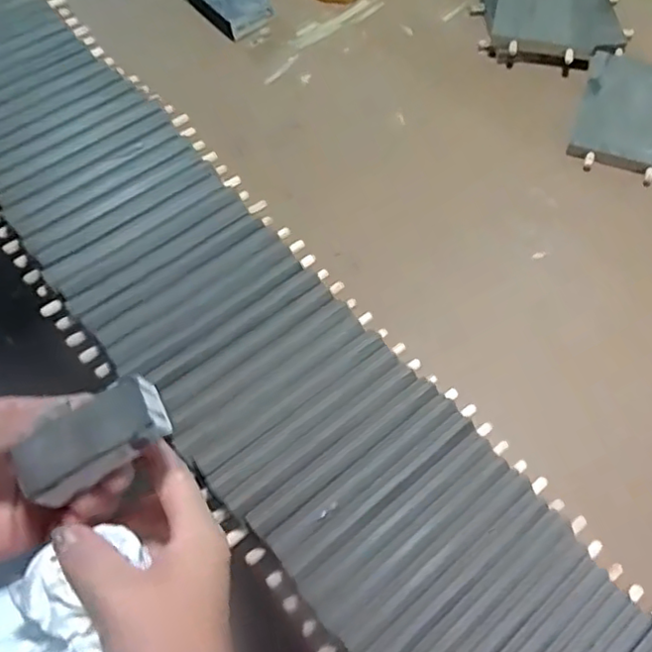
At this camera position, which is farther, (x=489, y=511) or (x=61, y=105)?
(x=61, y=105)

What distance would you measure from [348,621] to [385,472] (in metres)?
0.095

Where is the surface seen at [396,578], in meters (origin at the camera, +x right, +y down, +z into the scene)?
(0.044, 0.157, 0.369)

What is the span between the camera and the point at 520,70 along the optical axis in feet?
2.392

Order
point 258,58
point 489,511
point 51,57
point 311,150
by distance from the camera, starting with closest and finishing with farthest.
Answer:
point 489,511, point 51,57, point 311,150, point 258,58

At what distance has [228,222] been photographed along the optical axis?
527mm

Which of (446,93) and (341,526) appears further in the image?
(446,93)

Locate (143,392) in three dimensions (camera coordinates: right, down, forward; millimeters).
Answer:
(-85, 34, 312)

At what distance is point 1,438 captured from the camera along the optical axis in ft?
1.031

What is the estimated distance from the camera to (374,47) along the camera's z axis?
773 mm

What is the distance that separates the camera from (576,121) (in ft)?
2.183

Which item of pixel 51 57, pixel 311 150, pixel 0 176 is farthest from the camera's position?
pixel 311 150

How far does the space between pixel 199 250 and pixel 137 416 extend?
0.237m

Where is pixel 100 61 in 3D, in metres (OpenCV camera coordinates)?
(-0.201, -0.240, 0.640)

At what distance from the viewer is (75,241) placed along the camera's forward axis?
53.8cm

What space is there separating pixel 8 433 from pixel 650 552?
0.483m

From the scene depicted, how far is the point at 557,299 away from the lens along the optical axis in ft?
1.838

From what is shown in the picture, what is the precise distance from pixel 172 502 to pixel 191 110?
1.751 feet

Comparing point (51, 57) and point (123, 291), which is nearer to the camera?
point (123, 291)

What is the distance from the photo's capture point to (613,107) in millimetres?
664

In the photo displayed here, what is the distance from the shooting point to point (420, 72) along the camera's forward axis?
73.7cm

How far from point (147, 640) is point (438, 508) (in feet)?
0.615

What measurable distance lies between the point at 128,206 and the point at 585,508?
466 mm
